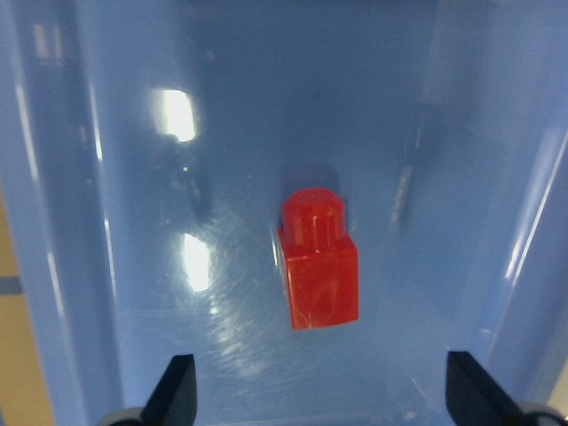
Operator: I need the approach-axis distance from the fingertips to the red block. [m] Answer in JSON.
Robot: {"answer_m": 0.011}
